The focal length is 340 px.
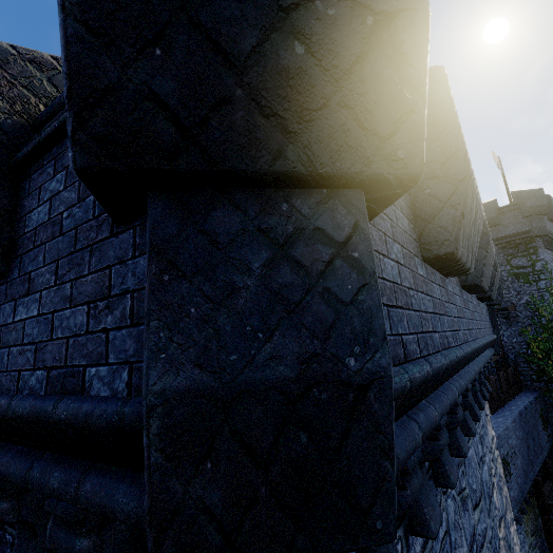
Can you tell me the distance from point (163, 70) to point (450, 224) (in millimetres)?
2537

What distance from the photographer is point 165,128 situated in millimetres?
1160

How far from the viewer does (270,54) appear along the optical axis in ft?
3.89

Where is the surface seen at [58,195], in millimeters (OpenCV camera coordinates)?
(-1368, -510, 2089)

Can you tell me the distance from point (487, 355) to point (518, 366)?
2064 centimetres

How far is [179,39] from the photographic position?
1122 mm

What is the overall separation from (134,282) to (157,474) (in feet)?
2.46

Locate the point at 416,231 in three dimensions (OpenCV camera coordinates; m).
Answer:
(1.24, -0.40, 2.98)

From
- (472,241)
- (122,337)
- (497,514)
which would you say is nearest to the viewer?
(122,337)

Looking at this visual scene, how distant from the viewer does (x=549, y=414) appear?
22110 millimetres

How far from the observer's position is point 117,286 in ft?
5.14

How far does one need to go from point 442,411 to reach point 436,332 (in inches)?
23.3

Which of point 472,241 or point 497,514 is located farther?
point 497,514

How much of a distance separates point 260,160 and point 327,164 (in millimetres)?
266

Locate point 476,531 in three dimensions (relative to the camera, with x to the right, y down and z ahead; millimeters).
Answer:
(2717, 3446, 4834)

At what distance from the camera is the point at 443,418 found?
2.91 metres

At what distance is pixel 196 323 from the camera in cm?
119

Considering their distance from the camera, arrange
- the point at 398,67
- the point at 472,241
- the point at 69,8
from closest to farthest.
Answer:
the point at 69,8
the point at 398,67
the point at 472,241

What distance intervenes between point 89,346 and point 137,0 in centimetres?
144

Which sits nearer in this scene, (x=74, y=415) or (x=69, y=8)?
(x=69, y=8)

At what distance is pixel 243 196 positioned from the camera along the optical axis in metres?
1.32

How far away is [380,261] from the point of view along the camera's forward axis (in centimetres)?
190
